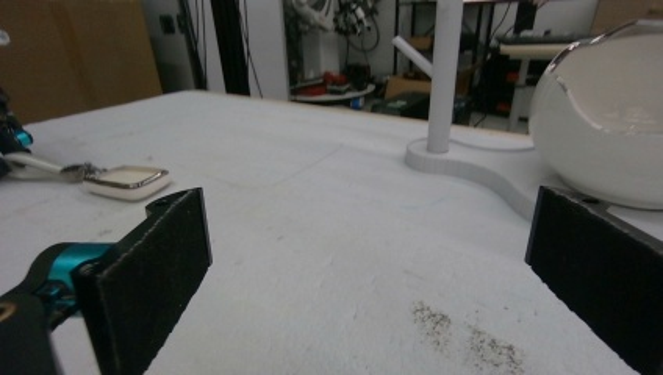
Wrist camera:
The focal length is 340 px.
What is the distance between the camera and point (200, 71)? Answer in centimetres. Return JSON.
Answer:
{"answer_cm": 219}
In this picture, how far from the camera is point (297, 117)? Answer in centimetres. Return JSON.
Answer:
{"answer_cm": 49}
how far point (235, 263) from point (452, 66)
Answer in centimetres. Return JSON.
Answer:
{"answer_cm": 23}
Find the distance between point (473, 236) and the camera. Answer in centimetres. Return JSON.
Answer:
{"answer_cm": 22}
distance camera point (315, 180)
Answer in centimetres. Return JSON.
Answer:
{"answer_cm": 30}
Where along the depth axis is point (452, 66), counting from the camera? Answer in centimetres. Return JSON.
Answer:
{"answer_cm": 28}
